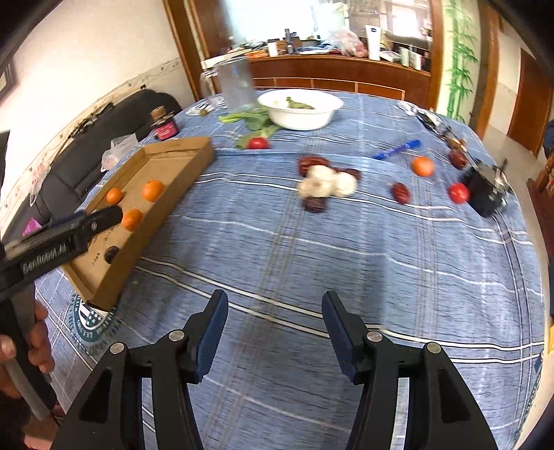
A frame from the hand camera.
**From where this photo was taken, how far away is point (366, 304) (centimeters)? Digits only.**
16.4

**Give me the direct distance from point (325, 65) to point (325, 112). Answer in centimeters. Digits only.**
63.5

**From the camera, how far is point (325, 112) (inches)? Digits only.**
11.7

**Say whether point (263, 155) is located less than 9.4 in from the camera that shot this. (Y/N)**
N

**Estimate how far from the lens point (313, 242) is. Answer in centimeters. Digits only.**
21.1

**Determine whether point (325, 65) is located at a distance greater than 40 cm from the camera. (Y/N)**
Y

